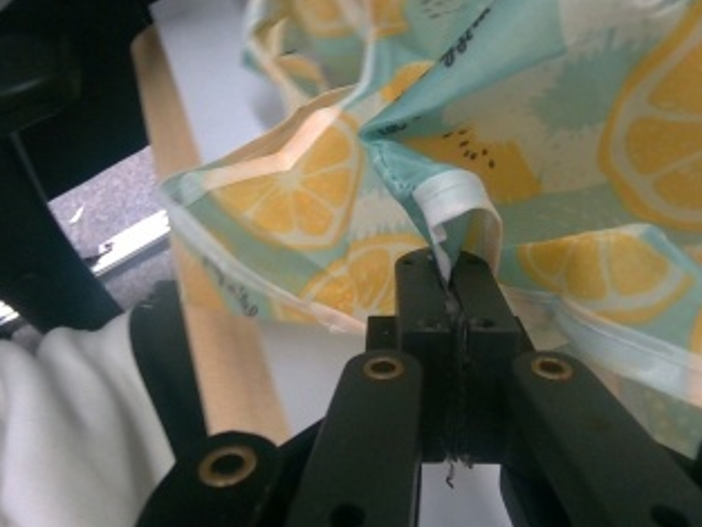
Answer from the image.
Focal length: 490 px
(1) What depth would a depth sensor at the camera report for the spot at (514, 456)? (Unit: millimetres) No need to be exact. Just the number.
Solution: 70
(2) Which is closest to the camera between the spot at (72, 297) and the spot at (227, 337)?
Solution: spot at (227, 337)
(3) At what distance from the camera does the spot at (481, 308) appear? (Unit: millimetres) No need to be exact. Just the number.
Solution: 83
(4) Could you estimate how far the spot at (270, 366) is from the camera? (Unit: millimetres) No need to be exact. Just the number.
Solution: 175
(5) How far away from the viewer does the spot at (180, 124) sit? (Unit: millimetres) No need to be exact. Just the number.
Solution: 276
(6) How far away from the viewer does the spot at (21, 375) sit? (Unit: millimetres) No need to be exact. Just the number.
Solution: 263
